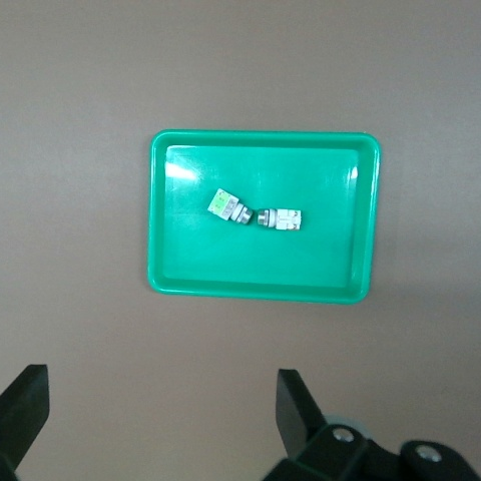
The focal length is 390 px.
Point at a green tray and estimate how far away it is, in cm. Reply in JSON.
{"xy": [319, 174], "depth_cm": 58.9}
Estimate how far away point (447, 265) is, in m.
0.587
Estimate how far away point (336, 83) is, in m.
0.573
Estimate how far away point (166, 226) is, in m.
0.623
